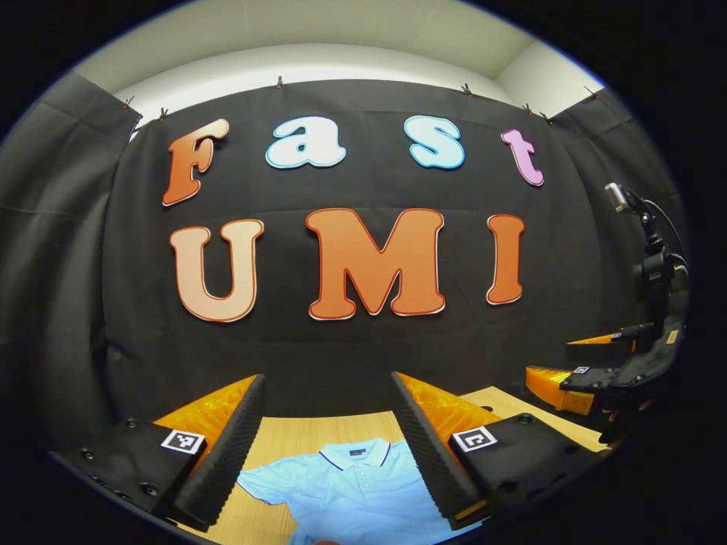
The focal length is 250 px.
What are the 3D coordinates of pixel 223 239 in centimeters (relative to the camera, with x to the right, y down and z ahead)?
(-38.2, -10.8, 58.7)

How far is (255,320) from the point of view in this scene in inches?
23.25

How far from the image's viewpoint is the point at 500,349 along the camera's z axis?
0.689 m

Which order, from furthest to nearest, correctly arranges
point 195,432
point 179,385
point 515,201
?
point 515,201
point 179,385
point 195,432

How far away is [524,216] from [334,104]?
30.27 inches

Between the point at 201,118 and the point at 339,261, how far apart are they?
2.681 ft

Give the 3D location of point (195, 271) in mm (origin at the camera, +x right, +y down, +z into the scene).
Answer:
(-468, -6, 570)

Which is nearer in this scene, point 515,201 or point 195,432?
point 195,432

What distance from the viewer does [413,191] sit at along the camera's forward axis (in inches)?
25.07

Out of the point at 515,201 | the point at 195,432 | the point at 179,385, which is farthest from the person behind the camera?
the point at 515,201

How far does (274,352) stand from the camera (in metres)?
0.607

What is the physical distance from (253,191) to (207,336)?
0.493 m

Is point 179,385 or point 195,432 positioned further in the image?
point 179,385

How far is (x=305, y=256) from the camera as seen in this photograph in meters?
0.609

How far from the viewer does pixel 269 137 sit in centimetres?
61.3

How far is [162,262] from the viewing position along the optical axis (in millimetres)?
558

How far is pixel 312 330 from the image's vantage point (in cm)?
61.3

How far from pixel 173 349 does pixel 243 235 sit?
18.50 inches

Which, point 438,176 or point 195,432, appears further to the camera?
point 438,176

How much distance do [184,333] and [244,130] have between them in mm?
765

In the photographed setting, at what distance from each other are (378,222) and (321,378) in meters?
0.512

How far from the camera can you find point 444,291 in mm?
643

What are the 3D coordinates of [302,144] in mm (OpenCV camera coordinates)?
(-164, -434, 619)
